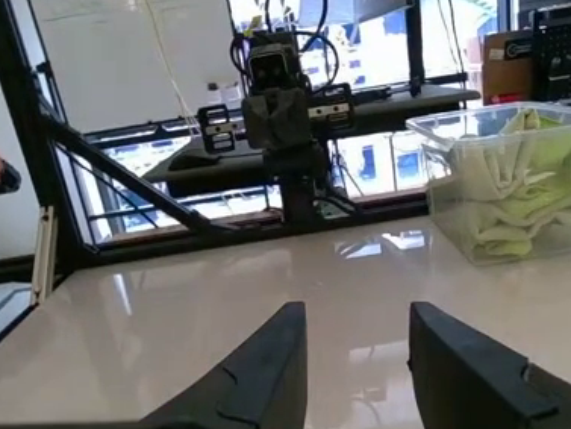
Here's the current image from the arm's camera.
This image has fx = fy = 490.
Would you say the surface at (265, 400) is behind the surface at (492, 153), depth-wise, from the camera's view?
no
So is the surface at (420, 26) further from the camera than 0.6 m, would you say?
yes
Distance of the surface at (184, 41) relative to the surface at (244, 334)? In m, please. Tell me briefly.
Close to 2.940 m.
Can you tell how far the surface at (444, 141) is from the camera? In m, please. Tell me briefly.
It's about 0.550 m away.
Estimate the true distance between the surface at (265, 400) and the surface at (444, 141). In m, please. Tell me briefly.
About 0.532 m, straight-line.
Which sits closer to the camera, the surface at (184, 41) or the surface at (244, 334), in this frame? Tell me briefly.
The surface at (244, 334) is closer to the camera.
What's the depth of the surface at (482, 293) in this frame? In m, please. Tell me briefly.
The depth is 0.499 m.
